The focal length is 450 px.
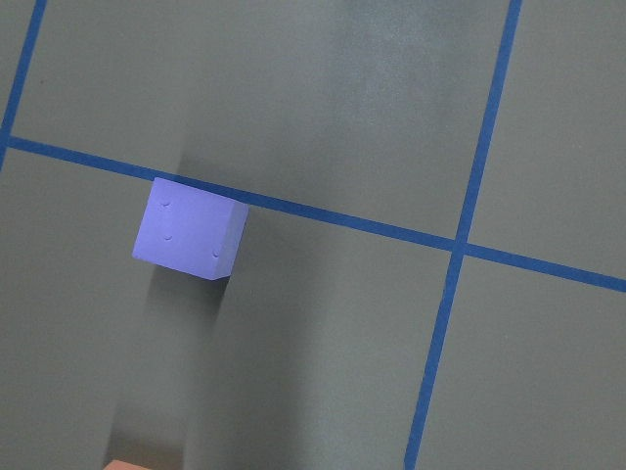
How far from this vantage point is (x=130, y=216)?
385mm

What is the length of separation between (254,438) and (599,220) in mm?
339

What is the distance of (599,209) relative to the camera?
37.5cm

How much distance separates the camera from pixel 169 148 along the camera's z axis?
1.268 ft

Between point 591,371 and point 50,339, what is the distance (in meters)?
0.453

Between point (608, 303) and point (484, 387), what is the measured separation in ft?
0.408

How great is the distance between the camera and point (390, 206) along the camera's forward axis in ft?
1.247

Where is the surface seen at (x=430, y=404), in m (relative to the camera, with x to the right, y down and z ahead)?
(0.097, 0.142, 0.373)

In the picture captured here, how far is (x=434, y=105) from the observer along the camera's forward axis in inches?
15.06

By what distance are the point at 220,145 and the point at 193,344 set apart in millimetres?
170

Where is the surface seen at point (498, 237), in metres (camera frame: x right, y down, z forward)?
(0.154, 0.003, 0.377)

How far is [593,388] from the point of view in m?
0.370

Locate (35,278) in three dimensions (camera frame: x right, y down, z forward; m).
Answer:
(-0.237, 0.039, 0.385)

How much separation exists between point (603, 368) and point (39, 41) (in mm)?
555

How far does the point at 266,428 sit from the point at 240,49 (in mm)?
321

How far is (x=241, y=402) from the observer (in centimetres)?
37.6

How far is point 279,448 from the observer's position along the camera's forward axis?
14.71 inches

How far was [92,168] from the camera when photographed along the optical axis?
1.271 feet
